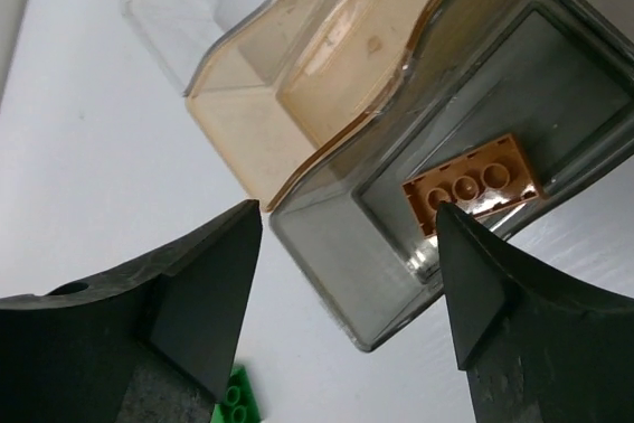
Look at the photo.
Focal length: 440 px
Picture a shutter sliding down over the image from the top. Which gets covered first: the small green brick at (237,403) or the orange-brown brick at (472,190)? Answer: the orange-brown brick
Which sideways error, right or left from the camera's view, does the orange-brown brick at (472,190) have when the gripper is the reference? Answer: right
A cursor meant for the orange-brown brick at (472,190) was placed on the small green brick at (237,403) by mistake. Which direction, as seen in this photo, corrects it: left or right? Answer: right
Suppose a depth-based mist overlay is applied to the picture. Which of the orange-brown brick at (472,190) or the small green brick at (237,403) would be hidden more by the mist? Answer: the small green brick
